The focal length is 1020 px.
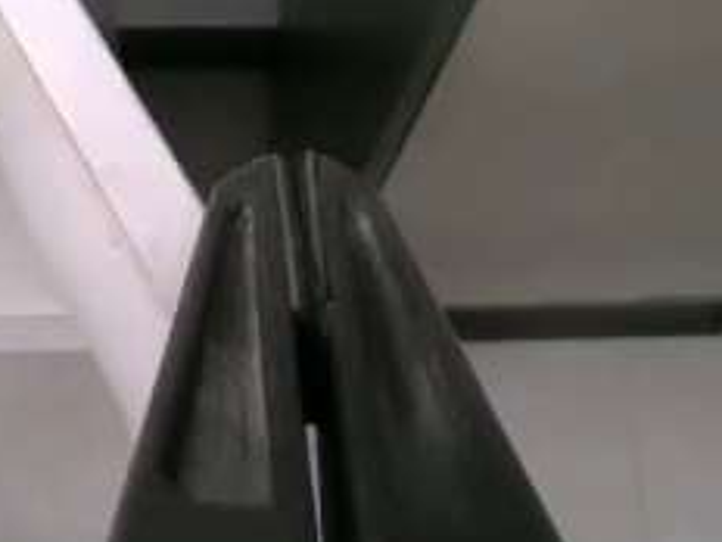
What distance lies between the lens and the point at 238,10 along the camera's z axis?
1.03 meters

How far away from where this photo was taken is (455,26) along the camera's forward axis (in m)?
0.43

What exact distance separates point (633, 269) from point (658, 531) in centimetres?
35.6

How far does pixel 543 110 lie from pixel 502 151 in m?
0.05

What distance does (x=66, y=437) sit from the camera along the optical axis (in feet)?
3.24

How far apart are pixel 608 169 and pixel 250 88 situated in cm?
58.3

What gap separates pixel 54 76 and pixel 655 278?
762 mm

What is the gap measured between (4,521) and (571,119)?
2.302ft

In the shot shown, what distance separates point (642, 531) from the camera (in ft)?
3.45

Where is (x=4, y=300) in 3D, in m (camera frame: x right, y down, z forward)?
(-0.306, 0.025, 0.846)

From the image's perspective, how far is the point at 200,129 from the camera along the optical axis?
3.614 ft

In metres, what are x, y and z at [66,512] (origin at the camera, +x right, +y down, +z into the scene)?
(-0.288, 0.235, 0.975)

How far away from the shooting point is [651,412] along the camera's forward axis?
1.08 metres

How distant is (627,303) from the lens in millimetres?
936

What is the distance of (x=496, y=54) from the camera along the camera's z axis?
45.2 centimetres

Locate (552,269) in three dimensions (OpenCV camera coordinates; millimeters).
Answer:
(141, -2, 800)

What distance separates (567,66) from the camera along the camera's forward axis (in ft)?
1.54
